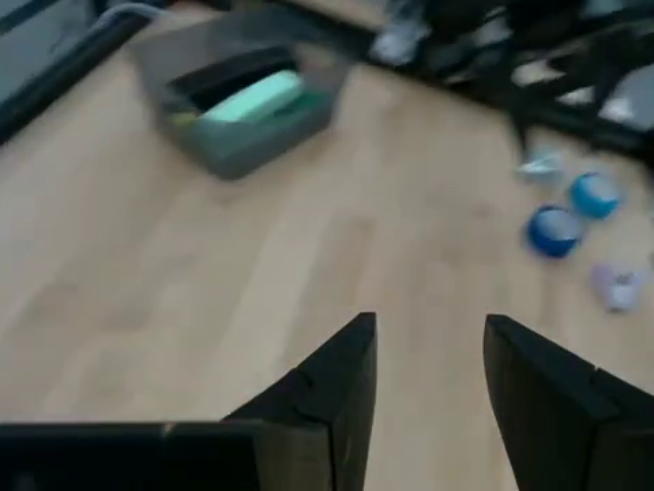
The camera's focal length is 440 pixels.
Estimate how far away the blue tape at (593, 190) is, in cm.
54.8
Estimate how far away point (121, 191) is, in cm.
40.2
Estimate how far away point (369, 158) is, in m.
0.52
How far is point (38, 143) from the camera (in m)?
0.41
